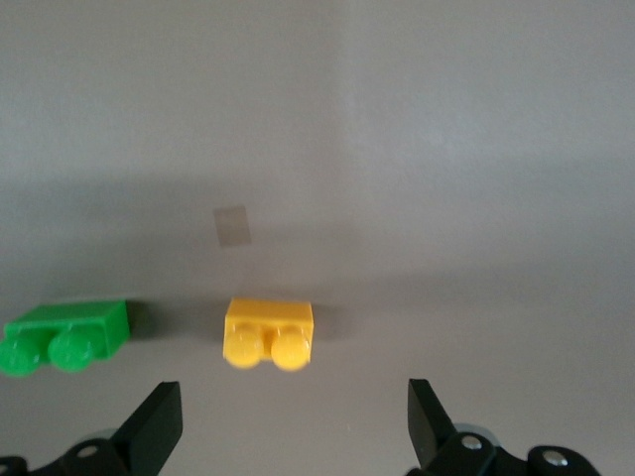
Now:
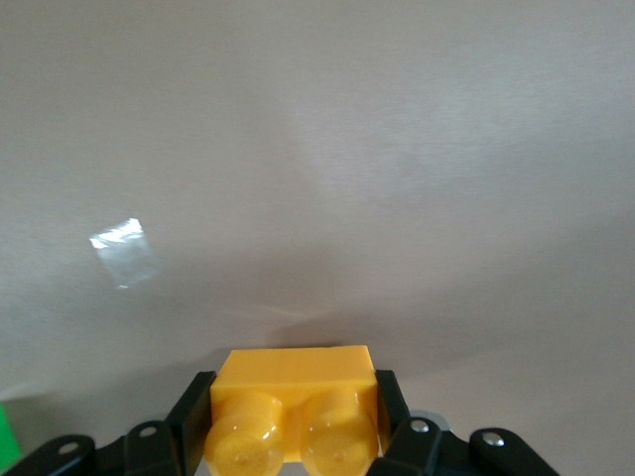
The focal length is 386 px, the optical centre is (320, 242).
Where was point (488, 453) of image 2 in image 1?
on the gripper
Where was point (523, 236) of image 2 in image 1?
[476, 277]
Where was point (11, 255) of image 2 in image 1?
[155, 208]
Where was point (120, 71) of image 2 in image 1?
[261, 108]
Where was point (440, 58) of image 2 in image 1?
[462, 157]
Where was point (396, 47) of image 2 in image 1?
[438, 142]
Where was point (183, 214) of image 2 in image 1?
[275, 211]
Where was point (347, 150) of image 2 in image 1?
[389, 198]
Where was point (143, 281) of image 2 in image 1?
[238, 246]
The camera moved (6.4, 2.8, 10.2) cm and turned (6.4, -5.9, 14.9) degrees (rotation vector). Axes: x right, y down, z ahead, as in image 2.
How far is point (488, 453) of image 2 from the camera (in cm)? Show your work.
Same point in image 1: it moves with the camera, so can't triangulate
Depth ≈ 9.8 cm
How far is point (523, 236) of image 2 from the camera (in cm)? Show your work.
Same point in image 1: (476, 277)
Lens distortion: small
Without the rotation = (476, 277) rotated by (-6.4, 5.9, -14.9) degrees = (536, 274)
Disparity in y = 274 - 236 = 38 px
Pixels from centre = 274 - 242 = 32 px
Depth = (focal length * move down - pixels from centre * move ahead) / disparity = (386 * 2.8 - 32 * 10.2) / 38 = (1080.8 - 326.4) / 38 = 754.4 / 38 = 19.9 cm
